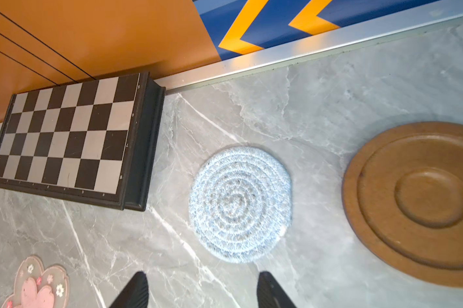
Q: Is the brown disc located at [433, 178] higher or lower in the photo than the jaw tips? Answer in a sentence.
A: The brown disc located at [433, 178] is higher in the photo.
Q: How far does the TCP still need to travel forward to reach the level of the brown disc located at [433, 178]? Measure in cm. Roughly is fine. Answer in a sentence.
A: Along where the gripper points, the separation between its tips and the brown disc located at [433, 178] is 8 cm.
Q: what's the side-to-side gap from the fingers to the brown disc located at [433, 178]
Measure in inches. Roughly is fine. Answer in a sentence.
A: In the left-right direction, the brown disc located at [433, 178] is displaced from the claw by 7 in right.
